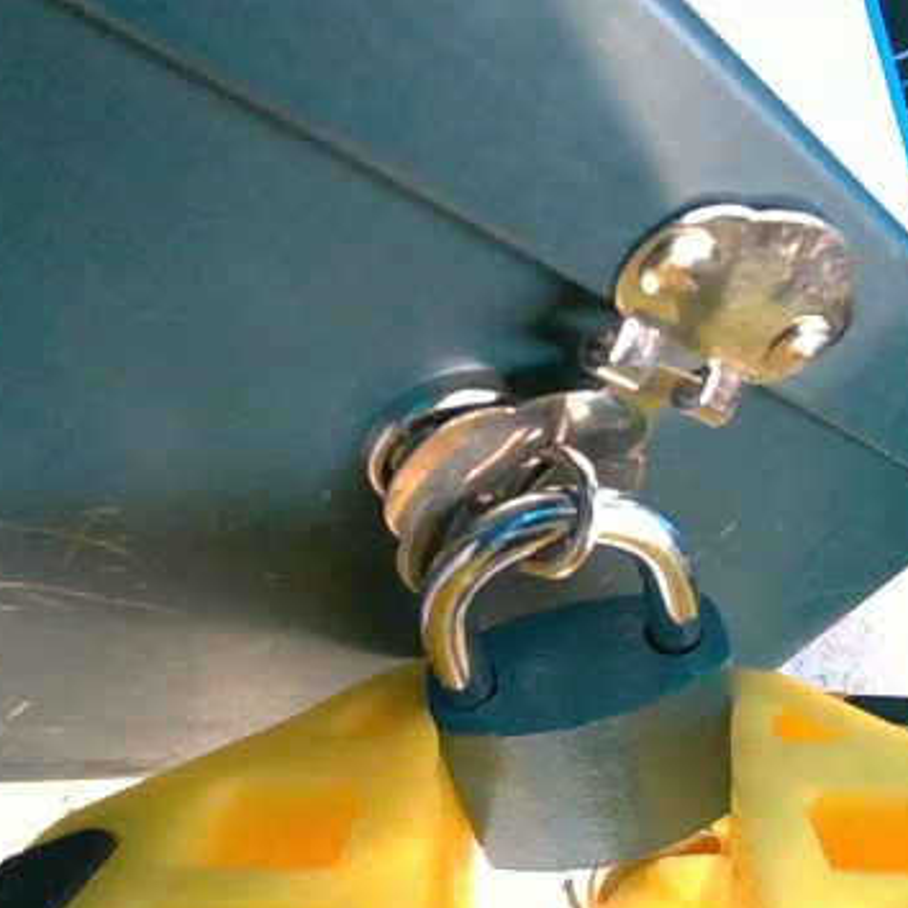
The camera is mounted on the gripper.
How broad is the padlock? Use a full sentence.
To grasp the padlock, the gripper must open about 1.0 inches.
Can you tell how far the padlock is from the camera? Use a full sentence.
The picture puts the padlock at a depth of 3.0 inches.
